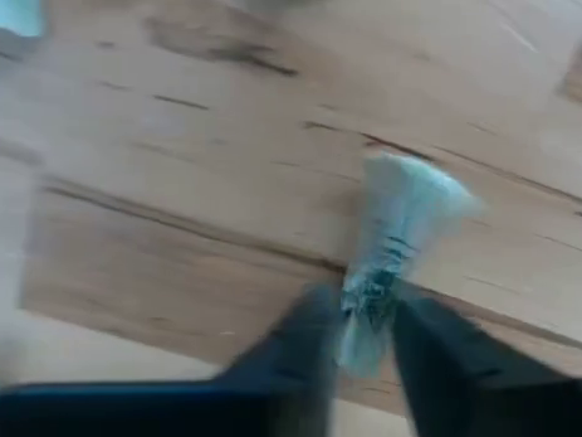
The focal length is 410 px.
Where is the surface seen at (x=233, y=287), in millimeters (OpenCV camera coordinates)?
(-11, 14, 83)

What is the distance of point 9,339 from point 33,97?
0.157 ft

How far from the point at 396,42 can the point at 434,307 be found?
0.053 metres

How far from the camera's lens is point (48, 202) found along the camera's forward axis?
76 millimetres

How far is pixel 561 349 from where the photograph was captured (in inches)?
3.70

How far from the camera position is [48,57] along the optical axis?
0.228ft

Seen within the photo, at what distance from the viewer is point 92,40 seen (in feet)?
0.226

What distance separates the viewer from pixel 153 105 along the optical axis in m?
0.072

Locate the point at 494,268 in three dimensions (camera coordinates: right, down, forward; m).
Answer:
(0.045, 0.011, 0.085)

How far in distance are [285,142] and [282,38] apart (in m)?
0.017

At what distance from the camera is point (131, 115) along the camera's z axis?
0.073 metres

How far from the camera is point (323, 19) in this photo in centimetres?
6.8

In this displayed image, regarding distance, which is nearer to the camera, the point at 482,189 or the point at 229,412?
the point at 229,412

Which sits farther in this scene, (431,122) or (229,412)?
(431,122)

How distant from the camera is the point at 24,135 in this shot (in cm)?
7.4

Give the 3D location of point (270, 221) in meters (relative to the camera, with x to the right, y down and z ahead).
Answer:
(-0.004, 0.001, 0.079)

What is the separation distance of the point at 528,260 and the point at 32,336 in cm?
10.5

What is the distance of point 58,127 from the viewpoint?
0.073 m

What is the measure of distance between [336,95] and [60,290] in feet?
0.209

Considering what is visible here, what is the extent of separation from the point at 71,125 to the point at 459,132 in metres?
0.070
